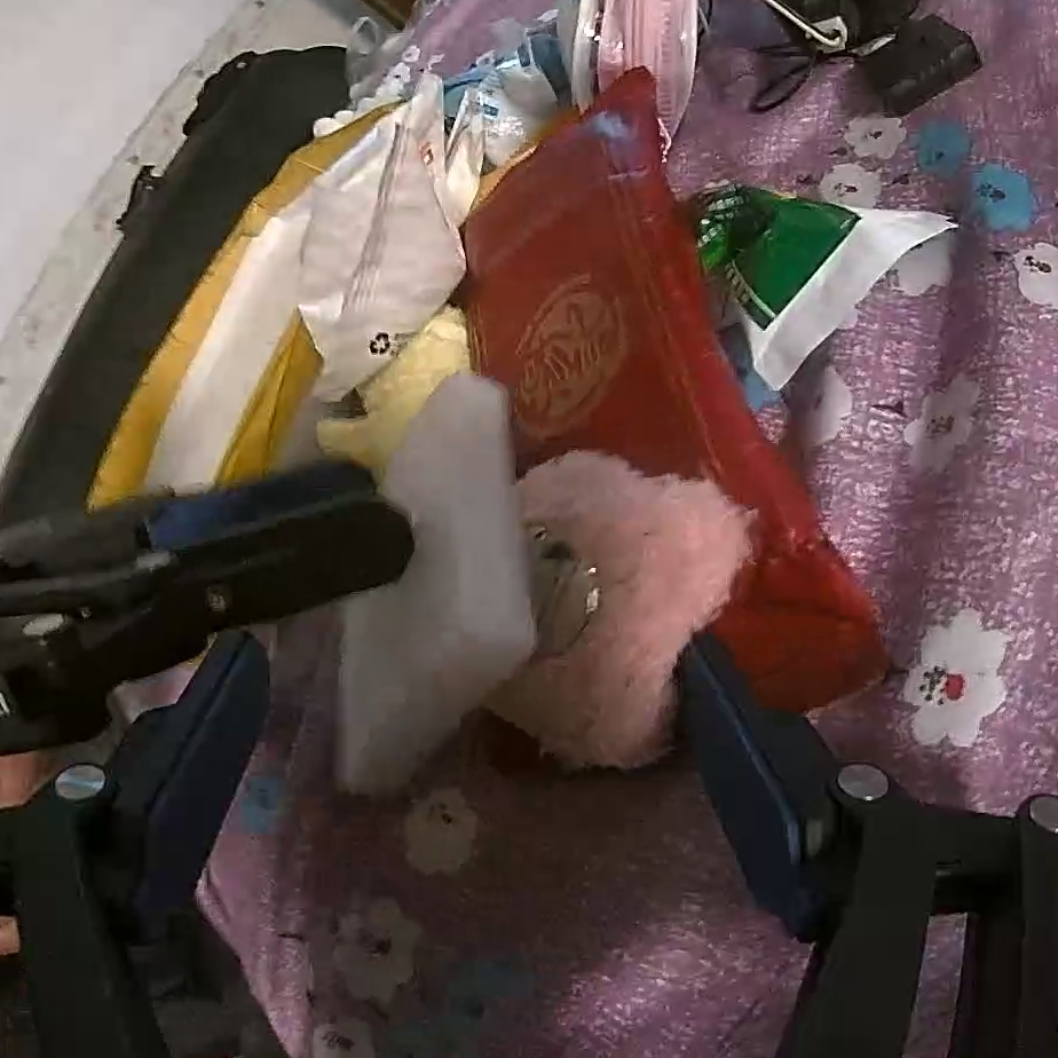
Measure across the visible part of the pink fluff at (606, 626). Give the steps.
Actual size ≈ 5.4 cm
Edges: (570, 767), (646, 474)
Size in pixels = √((646 − 570)² + (767 − 474)²) = 303 px
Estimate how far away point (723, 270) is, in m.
0.142
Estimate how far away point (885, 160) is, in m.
0.147
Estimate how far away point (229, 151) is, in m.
1.345
